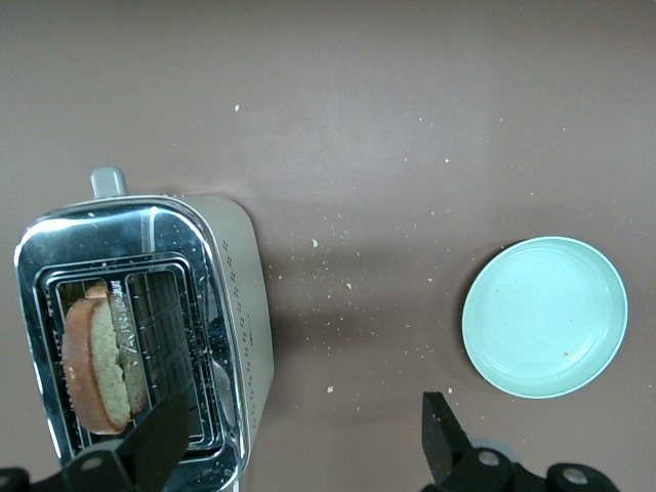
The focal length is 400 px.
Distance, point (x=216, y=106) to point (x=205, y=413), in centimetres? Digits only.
32.5
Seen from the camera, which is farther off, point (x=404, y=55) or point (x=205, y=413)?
point (x=404, y=55)
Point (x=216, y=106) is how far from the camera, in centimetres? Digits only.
44.9
